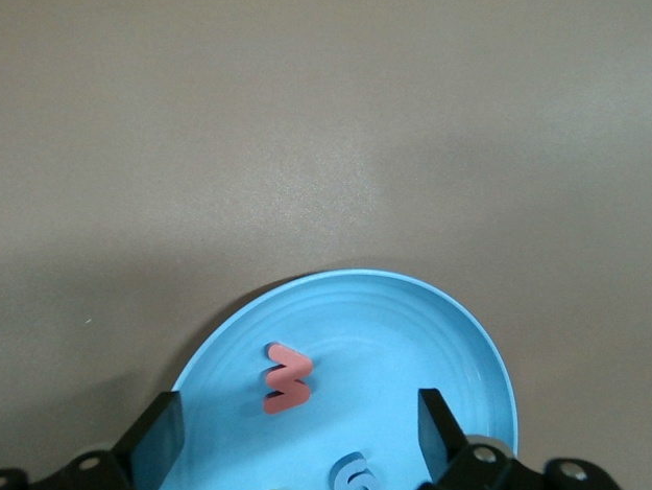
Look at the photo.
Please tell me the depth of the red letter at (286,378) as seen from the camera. 210 mm
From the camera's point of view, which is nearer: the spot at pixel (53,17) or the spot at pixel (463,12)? the spot at pixel (53,17)
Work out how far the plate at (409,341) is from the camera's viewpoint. 232 mm
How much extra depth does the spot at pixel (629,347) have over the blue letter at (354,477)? 66 mm
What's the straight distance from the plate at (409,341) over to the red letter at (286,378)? 73 mm
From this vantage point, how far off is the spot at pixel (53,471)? 191 mm
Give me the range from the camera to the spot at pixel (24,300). 188 mm
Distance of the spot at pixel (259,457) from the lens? 211 mm
